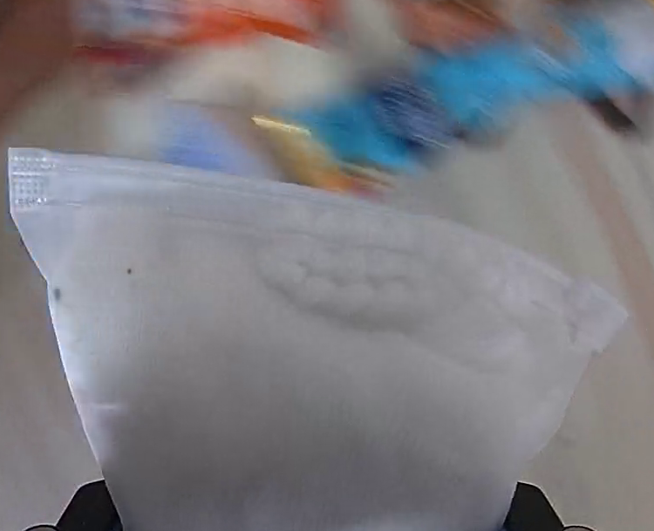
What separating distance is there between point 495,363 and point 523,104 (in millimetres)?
120

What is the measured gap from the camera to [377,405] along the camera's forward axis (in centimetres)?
8.4

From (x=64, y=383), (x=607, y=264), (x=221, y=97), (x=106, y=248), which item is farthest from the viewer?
(x=64, y=383)

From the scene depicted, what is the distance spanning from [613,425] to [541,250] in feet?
0.240

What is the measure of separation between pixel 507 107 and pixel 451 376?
124 mm

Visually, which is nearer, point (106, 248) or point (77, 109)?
point (106, 248)

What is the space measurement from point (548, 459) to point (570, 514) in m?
0.029

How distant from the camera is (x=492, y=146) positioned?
17.9cm

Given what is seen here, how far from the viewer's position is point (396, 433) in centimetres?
8.5

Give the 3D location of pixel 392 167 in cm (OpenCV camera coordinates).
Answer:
(2.3, -3.4, 18.7)

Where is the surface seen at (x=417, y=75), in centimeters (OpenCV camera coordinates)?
(3.2, -6.8, 18.2)

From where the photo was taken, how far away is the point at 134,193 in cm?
8.0

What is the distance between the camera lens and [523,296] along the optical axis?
0.091m

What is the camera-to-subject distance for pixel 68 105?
21.2 centimetres

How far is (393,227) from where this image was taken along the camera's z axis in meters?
0.087

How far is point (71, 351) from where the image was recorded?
8.0cm

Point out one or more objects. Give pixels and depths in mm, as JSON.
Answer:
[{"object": "long blue sachet", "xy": [495, 96], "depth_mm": 176}, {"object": "white zip pouch", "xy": [303, 366], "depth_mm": 83}]
